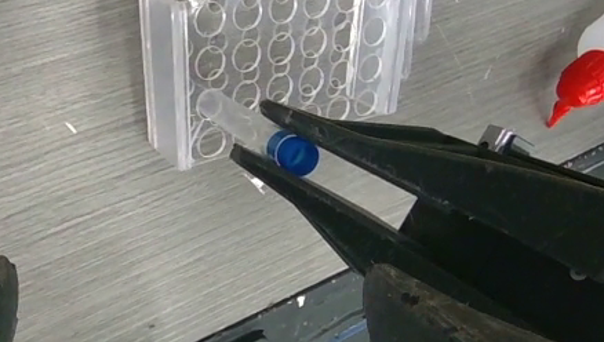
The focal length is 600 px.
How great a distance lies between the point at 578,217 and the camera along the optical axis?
16.8 centimetres

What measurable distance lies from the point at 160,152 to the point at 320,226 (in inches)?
4.60

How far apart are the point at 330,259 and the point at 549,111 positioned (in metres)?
0.225

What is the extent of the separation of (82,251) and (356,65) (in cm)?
17.7

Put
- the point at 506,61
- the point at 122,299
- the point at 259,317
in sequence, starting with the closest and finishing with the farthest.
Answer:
the point at 122,299 < the point at 259,317 < the point at 506,61

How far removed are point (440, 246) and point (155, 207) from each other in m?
0.155

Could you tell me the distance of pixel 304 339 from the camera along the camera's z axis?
44.0cm

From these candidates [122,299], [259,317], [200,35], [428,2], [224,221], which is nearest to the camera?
[200,35]

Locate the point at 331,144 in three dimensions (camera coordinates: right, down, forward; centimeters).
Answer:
(0.9, -0.9, 20.2)

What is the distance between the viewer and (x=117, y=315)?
1.062ft

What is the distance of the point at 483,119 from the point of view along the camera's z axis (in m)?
0.463

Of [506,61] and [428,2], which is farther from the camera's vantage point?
[506,61]

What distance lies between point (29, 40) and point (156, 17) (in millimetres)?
54

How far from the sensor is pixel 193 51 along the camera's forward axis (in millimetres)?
264

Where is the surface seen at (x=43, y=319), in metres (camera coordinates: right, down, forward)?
(-0.136, 0.078, 0.293)

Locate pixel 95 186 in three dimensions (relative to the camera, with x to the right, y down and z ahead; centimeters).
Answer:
(-10.2, 0.8, 28.2)

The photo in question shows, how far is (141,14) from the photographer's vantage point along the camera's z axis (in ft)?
0.854

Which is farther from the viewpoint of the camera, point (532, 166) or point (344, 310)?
point (344, 310)

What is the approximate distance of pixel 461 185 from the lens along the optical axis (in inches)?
7.37

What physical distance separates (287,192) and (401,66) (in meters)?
0.170

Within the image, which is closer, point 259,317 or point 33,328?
point 33,328

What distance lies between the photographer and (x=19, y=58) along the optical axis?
0.235 m

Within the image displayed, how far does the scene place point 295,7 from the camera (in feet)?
0.976
